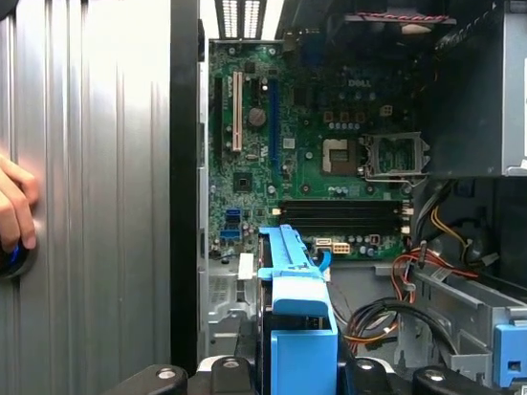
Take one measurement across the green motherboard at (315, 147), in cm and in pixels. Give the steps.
Actual size ≈ 21.3 cm
Endpoints: (314, 251), (317, 63)
Size in the image = √((317 − 314)² + (251 − 63)²) = 188 px
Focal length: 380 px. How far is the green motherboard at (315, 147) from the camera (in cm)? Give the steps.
Distance from the camera = focal length × actual size ÷ size in the image = 380 × 21.3 ÷ 188 = 43.1 cm
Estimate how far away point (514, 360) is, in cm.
29.1
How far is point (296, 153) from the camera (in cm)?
42.9
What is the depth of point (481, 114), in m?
0.324
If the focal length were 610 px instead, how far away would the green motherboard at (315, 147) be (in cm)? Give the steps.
Distance from the camera = focal length × actual size ÷ size in the image = 610 × 21.3 ÷ 188 = 69.1 cm
